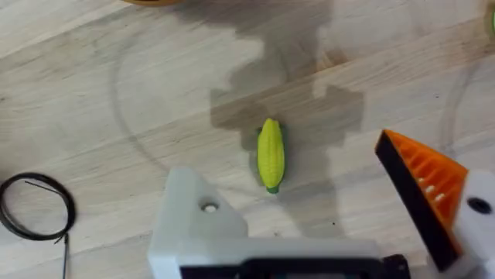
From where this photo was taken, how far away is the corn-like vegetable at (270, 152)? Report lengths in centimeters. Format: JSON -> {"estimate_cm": 33.7}
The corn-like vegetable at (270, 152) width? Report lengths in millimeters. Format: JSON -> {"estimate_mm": 34}
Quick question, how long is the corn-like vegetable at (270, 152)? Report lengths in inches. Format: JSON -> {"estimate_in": 3.6}
